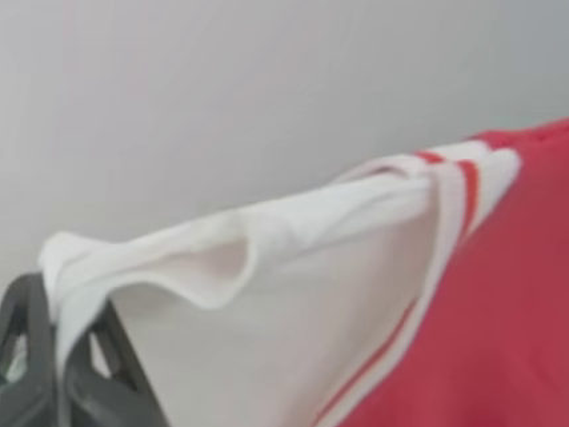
For this image, determine the depth of the point at (0, 63). Measure in cm. Answer in JSON. Answer: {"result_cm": 36.5}
For this image, determine the depth of the point at (157, 150). Measure in cm. Answer in JSON. Answer: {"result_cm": 47.7}
For this image, determine the depth of the point at (9, 55). Measure in cm. Answer in JSON. Answer: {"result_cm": 36.4}
For this image, determine the depth of the point at (199, 74). Measure in cm. Answer in JSON. Answer: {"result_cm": 44.4}
For this image, determine the depth of the point at (81, 100). Measure in cm. Answer in JSON. Answer: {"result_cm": 41.3}
For this image, determine the depth of the point at (509, 16). Measure in cm. Answer in JSON. Answer: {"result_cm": 53.9}
Distance of the point at (320, 160) from the lens? Measure in cm. Answer in JSON. Answer: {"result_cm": 56.8}
